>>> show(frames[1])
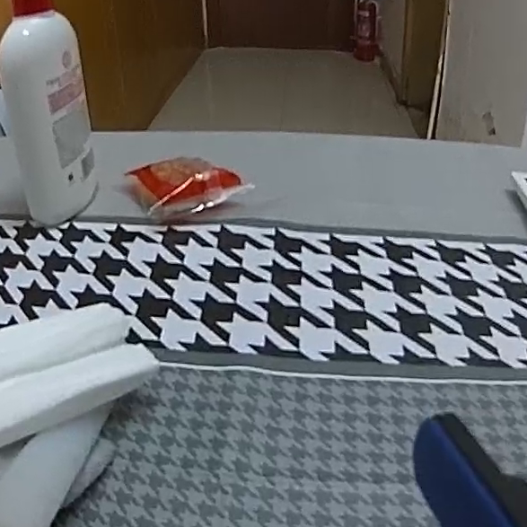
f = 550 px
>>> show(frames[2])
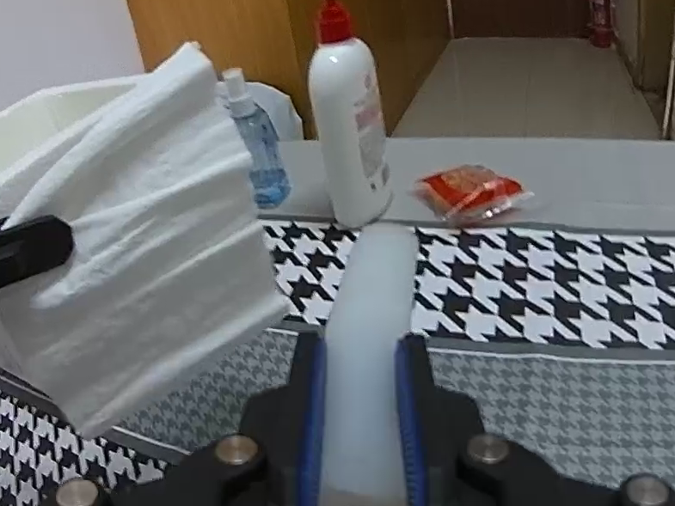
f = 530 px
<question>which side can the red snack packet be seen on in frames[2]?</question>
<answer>Right.</answer>
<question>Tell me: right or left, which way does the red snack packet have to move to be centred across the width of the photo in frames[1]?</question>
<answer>Right.</answer>
